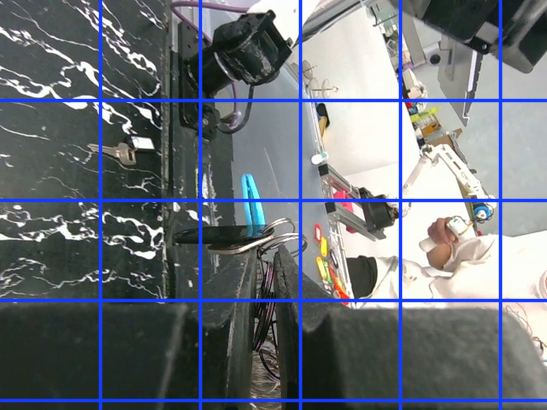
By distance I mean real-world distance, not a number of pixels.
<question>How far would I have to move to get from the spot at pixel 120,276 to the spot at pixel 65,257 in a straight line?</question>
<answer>~5.4cm.</answer>
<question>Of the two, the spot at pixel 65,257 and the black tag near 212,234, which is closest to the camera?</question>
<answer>The black tag near 212,234.</answer>
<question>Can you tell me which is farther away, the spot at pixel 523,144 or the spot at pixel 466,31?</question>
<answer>The spot at pixel 523,144.</answer>
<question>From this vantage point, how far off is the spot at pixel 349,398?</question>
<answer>~2.8cm.</answer>
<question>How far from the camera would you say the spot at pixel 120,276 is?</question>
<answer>~31.7cm.</answer>
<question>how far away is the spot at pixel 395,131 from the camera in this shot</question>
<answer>~202.2cm.</answer>
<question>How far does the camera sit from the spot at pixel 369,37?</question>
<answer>~204.7cm.</answer>
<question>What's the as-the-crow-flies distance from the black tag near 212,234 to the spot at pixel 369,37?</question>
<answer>~227.4cm.</answer>
